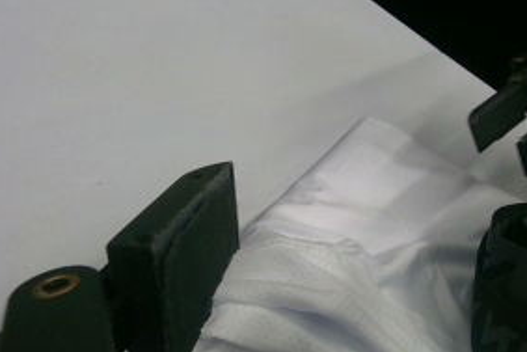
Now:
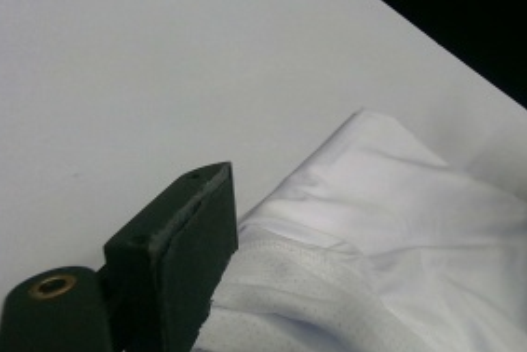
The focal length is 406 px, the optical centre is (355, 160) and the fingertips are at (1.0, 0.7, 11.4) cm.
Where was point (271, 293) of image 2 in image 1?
[279, 287]
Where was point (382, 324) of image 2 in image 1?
[382, 313]
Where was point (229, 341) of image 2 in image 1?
[243, 332]
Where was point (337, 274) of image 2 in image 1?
[342, 267]
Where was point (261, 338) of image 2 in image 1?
[271, 329]
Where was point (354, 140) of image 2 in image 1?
[358, 147]
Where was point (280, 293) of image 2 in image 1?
[288, 286]
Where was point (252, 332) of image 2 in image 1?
[263, 324]
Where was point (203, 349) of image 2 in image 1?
[219, 338]
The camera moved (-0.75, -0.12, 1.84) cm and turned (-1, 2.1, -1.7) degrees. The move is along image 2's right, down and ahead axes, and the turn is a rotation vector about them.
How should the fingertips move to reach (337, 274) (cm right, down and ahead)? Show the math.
In image 1: (342, 267)
Lens distortion: small
Corrected for the turn = (342, 267) rotated by (1, -2.1, 1.7) degrees = (324, 259)
Shift in y = 259 - 274 = -15 px
Pixels from centre = 259 - 160 = 99 px
Depth = (focal length * move down - pixels from centre * move ahead) / shift = (406 * (-0.12) - 99 * 1.84) / (-15) = (-48.72 - 182.16) / (-15) = -230.88 / (-15) = 15.4 cm
Right of the camera = (x - centre x) * depth / focal length = (337 - 355) * 15.4 / 406 = -0.7 cm
Down from the camera = (y - centre y) * depth / focal length = (274 - 160) * 15.4 / 406 = 4.3 cm
From the fingertips = (right, down, depth) - fingertips = (-0.7, 4.3, 15.4) - (1.0, 0.7, 11.4) = (-1.7, 3.6, 4.0) cm
Would the fingertips close on that exact spot? no
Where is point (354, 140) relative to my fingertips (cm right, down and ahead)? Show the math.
In image 1: (358, 147)
Lens distortion: small, but the shift is too small to rely on once the turn is undone
Depth: about 25.9 cm
Right of the camera = (x - centre x) * depth / focal length = (354 - 355) * 25.9 / 406 = -0.1 cm
Down from the camera = (y - centre y) * depth / focal length = (140 - 160) * 25.9 / 406 = -1.3 cm
From the fingertips = (right, down, depth) - fingertips = (-0.1, -1.3, 25.9) - (1.0, 0.7, 11.4) = (-1.1, -2.0, 14.5) cm
Would the fingertips close on that exact spot? no
